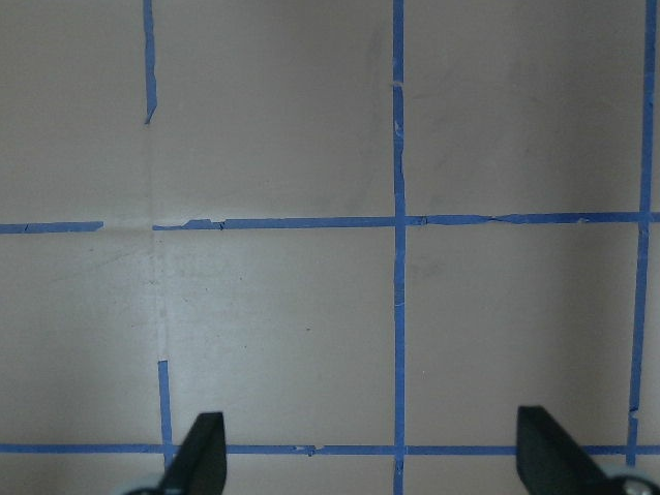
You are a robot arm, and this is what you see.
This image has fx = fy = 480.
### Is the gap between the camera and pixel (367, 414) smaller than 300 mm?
No.

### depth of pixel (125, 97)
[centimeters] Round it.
About 48 cm.

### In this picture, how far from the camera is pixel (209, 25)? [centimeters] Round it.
47 cm or so.

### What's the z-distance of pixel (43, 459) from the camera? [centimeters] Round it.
Approximately 52 cm.

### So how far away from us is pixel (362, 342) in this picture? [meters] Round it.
Roughly 0.49 m from the viewpoint.

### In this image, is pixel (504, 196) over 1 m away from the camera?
No.

